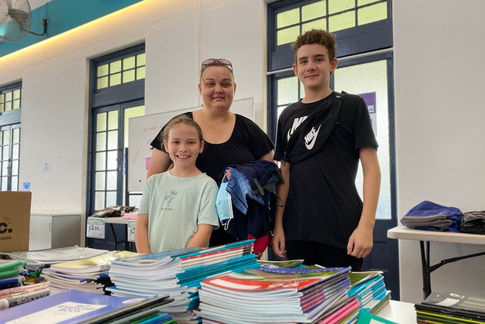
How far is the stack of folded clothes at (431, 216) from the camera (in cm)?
231.6
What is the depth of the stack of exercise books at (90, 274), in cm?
85.6
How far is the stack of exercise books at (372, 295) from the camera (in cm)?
89.0
